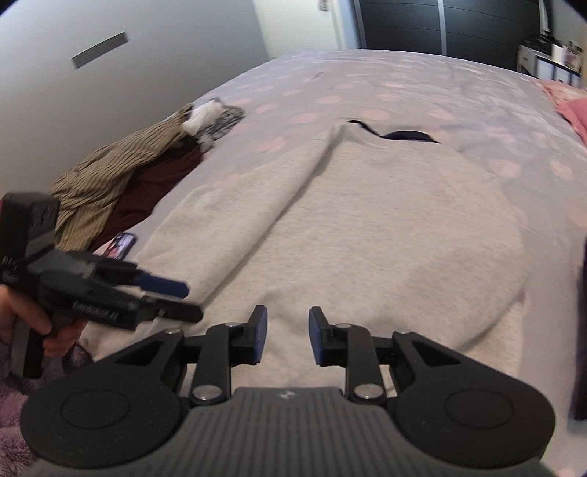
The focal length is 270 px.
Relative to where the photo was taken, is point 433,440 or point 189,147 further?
point 189,147

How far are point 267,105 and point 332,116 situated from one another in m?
0.27

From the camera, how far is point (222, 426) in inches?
1.70

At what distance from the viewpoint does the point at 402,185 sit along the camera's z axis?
391mm

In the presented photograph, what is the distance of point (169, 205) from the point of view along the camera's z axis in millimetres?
503

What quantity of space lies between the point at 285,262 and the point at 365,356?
0.27 m

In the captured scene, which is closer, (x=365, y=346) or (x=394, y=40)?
(x=365, y=346)

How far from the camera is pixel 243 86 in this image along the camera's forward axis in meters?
1.06

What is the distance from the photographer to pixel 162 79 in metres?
1.56

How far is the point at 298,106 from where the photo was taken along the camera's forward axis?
28.31 inches

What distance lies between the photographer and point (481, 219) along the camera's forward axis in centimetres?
29.9

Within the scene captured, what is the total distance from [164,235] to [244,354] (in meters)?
0.37

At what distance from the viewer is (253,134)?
0.63 meters

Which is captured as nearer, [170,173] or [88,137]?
[170,173]

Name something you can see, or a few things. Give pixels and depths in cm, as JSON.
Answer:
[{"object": "bedspread", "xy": [403, 84], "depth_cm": 73.5}, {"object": "phone", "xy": [123, 244], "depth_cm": 45.0}, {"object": "sweatshirt", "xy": [367, 228], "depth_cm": 34.9}]

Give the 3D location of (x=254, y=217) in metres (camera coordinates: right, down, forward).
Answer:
(-0.052, -0.042, 0.384)

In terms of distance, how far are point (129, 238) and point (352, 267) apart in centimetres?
40.4

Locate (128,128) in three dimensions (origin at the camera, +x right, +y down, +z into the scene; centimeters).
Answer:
(-110.6, -80.7, 151.2)
